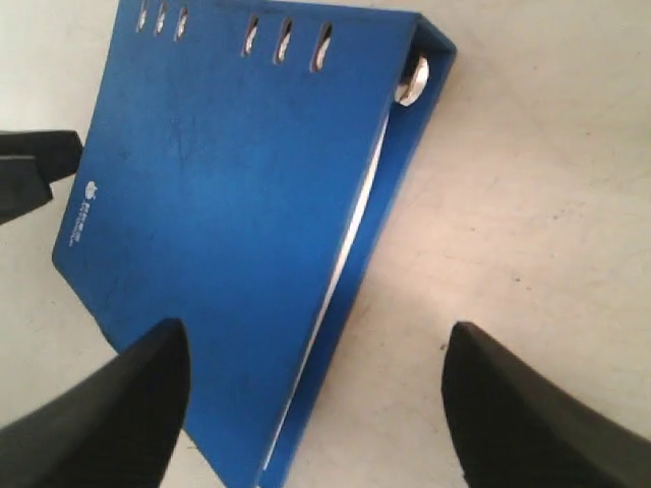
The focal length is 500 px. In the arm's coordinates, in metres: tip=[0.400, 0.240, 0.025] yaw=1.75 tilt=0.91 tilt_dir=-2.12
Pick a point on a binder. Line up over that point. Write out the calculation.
Binder: pixel (251, 142)
Where the gripper would land: (396, 352)
Error right in the image ≈ -0.043 m
Error up in the image ≈ 0.068 m
Image right, in the arm's axes = (cos(yaw), sin(yaw)) = (cos(1.75), sin(1.75)) = (-0.178, 0.984)
Image up, in the arm's axes = (-sin(yaw), cos(yaw)) = (-0.984, -0.178)
Move = error right * image right + error up * image up = -0.043 * (-0.178, 0.984) + 0.068 * (-0.984, -0.178) = (-0.059, -0.054) m
New position = tip + move = (0.400, 0.240) + (-0.059, -0.054) = (0.341, 0.186) m
Length of the move = sqrt((-0.059)^2 + (-0.054)^2) = 0.080 m
Lined up already (within 0.02 m)? 0.080 >= 0.02, so no
